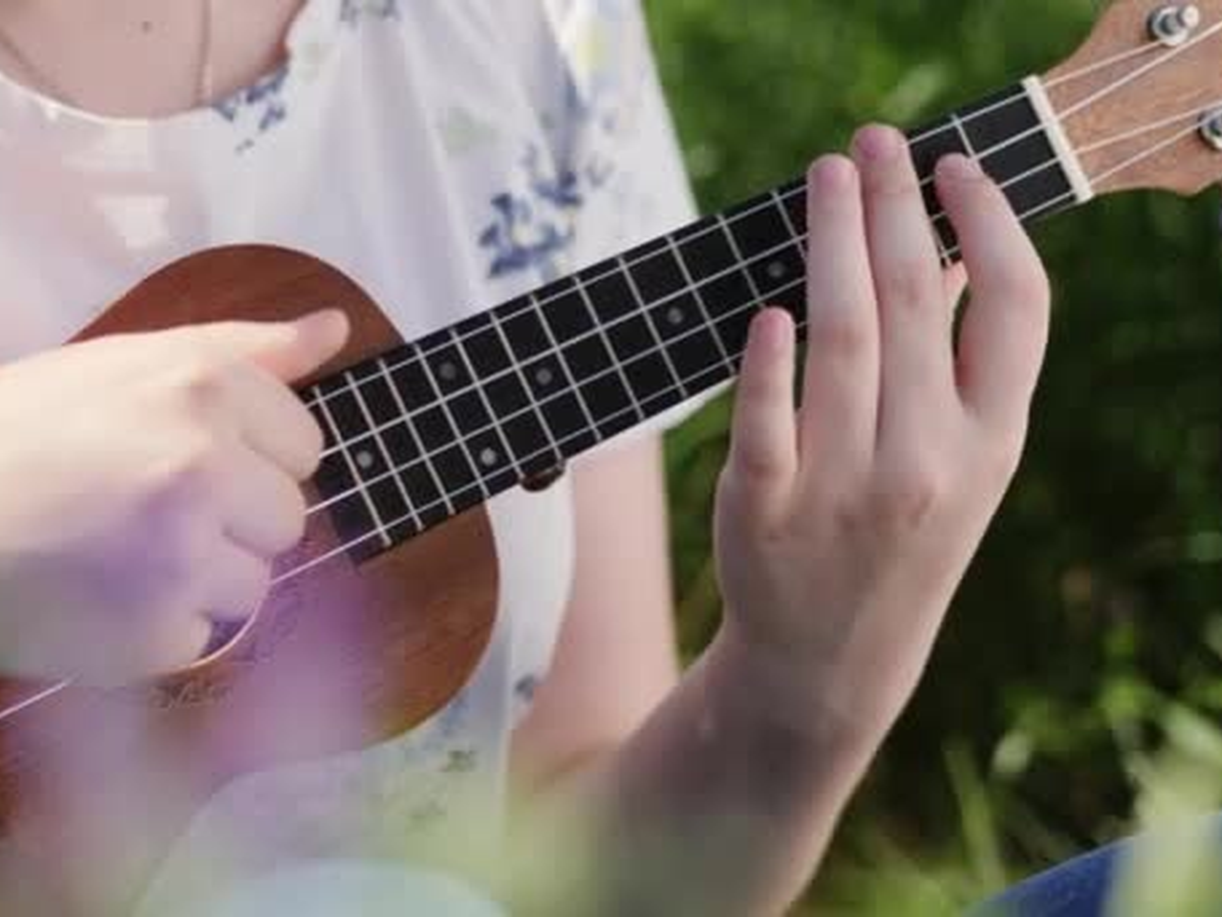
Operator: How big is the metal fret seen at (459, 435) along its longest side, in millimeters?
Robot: 38 mm
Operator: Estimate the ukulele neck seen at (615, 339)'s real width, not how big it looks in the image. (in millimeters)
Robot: 42 mm
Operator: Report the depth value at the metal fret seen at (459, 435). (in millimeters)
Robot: 823 mm
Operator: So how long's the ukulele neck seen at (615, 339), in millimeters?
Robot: 222 mm
